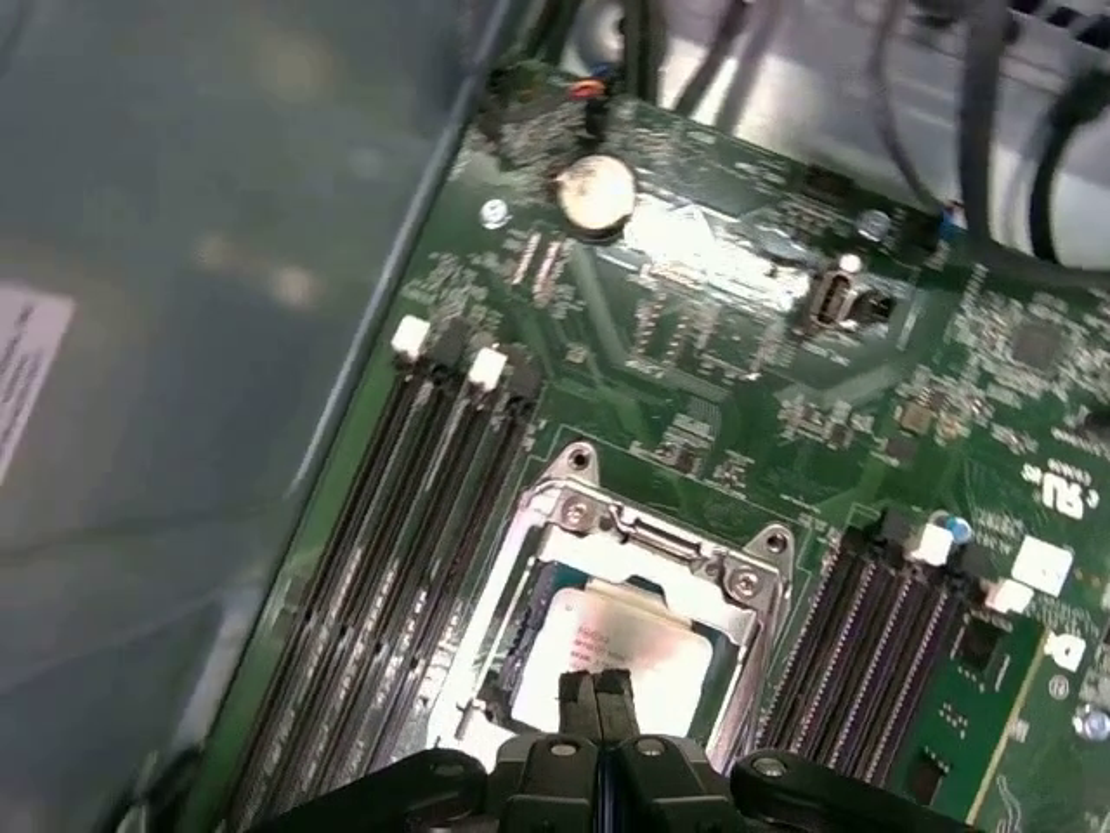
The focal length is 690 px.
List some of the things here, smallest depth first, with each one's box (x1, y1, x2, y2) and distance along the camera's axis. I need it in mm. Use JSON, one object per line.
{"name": "gray metal panel", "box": [0, 0, 494, 833], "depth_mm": 102}
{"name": "black cable", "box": [957, 0, 1110, 288], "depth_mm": 123}
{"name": "black memory slot", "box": [869, 594, 963, 786], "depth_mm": 175}
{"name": "black memory slot", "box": [827, 578, 931, 774], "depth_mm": 176}
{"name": "black memory slot", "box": [801, 564, 904, 765], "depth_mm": 177}
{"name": "black memory slot", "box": [787, 564, 879, 758], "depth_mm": 178}
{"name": "metal CPU socket", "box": [428, 443, 794, 769], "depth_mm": 178}
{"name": "black memory slot", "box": [756, 552, 865, 748], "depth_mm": 179}
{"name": "black memory slot", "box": [262, 377, 458, 817], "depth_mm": 183}
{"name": "black memory slot", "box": [362, 416, 527, 772], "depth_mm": 184}
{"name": "black memory slot", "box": [302, 394, 491, 798], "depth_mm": 184}
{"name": "green motherboard", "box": [184, 64, 1110, 833], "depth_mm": 185}
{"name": "black memory slot", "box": [232, 368, 423, 809], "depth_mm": 185}
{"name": "black cable", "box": [1028, 69, 1110, 264], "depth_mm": 192}
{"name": "black cable", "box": [623, 0, 666, 104], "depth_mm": 196}
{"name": "black cable", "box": [865, 0, 945, 213], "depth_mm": 200}
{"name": "black cable", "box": [673, 0, 749, 116], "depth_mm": 203}

